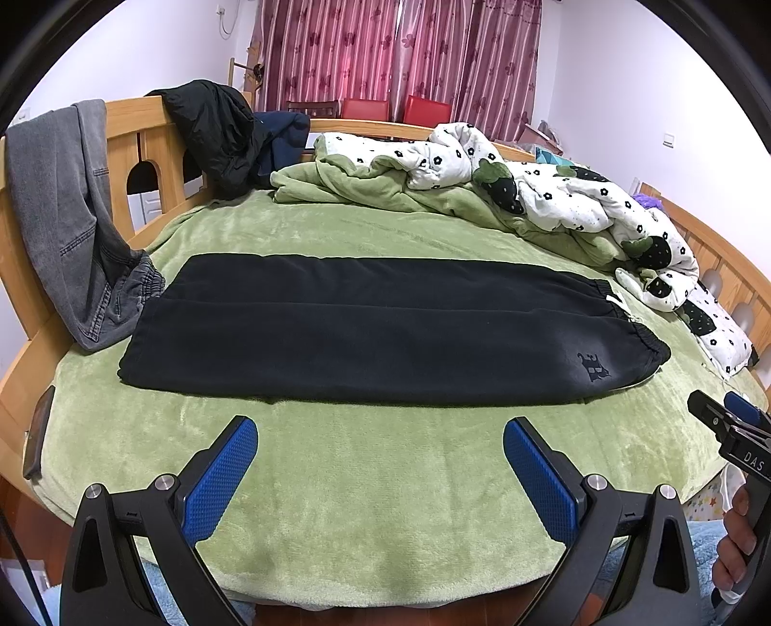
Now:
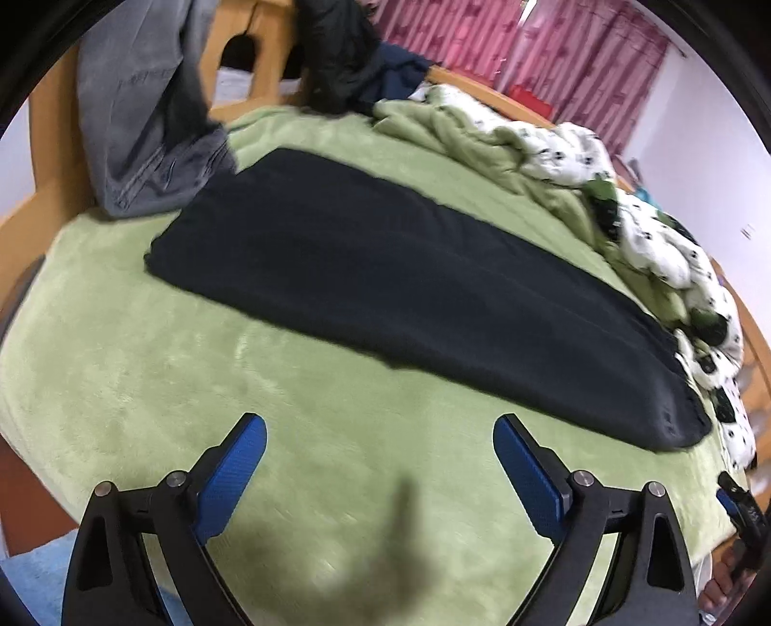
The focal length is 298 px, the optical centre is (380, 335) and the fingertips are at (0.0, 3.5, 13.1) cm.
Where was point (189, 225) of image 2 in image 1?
[138, 346]
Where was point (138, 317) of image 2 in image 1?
[123, 410]
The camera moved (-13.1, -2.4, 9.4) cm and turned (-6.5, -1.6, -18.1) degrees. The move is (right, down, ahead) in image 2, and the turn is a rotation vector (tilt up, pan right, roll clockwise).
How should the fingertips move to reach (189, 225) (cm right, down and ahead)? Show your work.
Match in image 1: (138, 346)
Lens distortion: too large to triangulate
Depth by eye ~ 20.1 cm
Right of the camera ~ -16.1 cm
Down from the camera ~ -9.3 cm
Offset = (right, down, depth) - fingertips = (-16.1, -9.3, 20.1) - (0.0, 3.5, 13.1) = (-16.1, -12.8, 7.0) cm
Would the fingertips close on that exact spot? no
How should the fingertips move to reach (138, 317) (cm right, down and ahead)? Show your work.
Match in image 1: (123, 410)
Lens distortion: noticeable, but triangulation still works here
Without the rotation = (123, 410) rotated by (6.5, 1.6, 18.1) degrees = (134, 295)
Parallax in y = 295 - 317 = -22 px
Pixels from centre = 295 - 335 = -40 px
Depth = (focal length * move down - pixels from centre * move ahead) / parallax = (298 * (-2.4) - (-40) * 9.4) / (-22) = (-715.2 - (-376)) / (-22) = -339.2 / (-22) = 15.4 cm
Right of the camera ~ -16.6 cm
Down from the camera ~ -1.2 cm
Offset = (right, down, depth) - fingertips = (-16.6, -1.2, 15.4) - (0.0, 3.5, 13.1) = (-16.6, -4.7, 2.3) cm
Would the fingertips close on that exact spot? no
